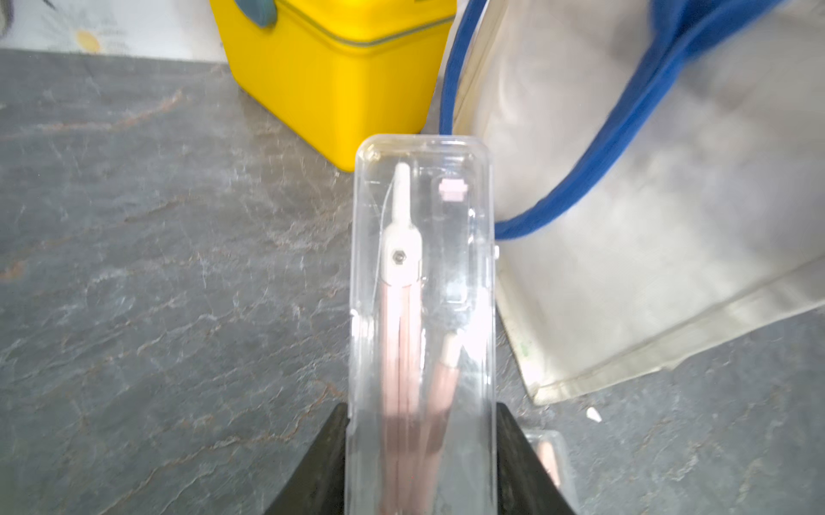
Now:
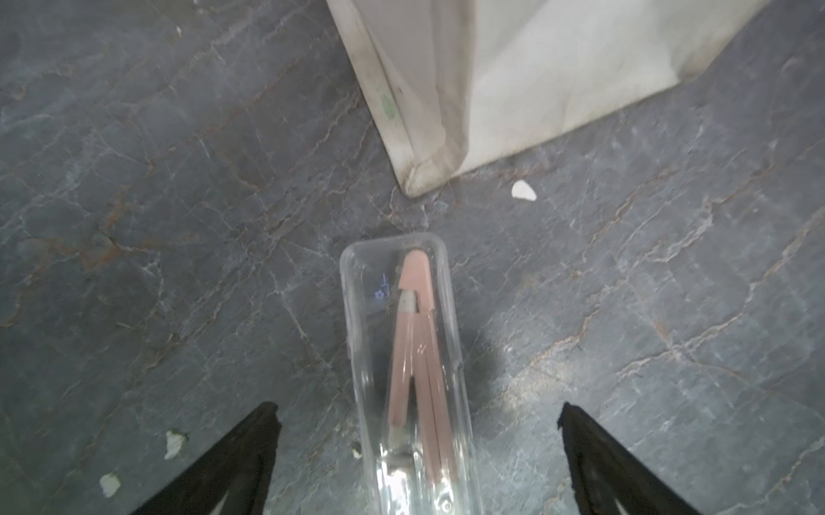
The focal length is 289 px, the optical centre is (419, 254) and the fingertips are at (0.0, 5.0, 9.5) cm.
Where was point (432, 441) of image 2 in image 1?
out of view
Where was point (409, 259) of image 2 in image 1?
[543, 447]
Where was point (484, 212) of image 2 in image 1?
[574, 423]
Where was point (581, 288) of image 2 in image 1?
[635, 490]
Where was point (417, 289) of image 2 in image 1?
[549, 468]
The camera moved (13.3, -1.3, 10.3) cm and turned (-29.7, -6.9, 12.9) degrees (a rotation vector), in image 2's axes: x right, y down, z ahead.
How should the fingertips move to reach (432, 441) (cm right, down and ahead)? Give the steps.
Match in image 1: out of view, so can't triangulate
Estimated depth ~ 12.4 cm
Right of the camera ~ 0.6 cm
Down from the camera ~ 7.5 cm
Offset = (right, down, depth) - fingertips = (0.6, 7.5, 12.4) - (0.0, 5.0, 9.5) = (0.6, 2.5, 2.9) cm
Between the fingers? no
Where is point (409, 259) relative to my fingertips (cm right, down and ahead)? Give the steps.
Match in image 1: (543, 447)
Lens distortion: small
Without the rotation = (543, 447) rotated by (29.7, 6.9, -12.9) degrees = (585, 249)
Shift in x = 585 - 409 = 176 px
Pixels from centre = 585 - 419 = 166 px
Depth = (focal length * move right - pixels from centre * move ahead) / shift = (289 * 13.3 - 166 * 10.3) / 176 = (3843.7 - 1709.8) / 176 = 2133.9 / 176 = 12.1 cm
Right of the camera = (x - centre x) * depth / focal length = (409 - 419) * 12.1 / 289 = -0.4 cm
Down from the camera = (y - centre y) * depth / focal length = (259 - 254) * 12.1 / 289 = 0.2 cm
Offset = (right, down, depth) - fingertips = (-0.4, 0.2, 12.1) - (0.0, 5.0, 9.5) = (-0.4, -4.8, 2.6) cm
Between the fingers? no
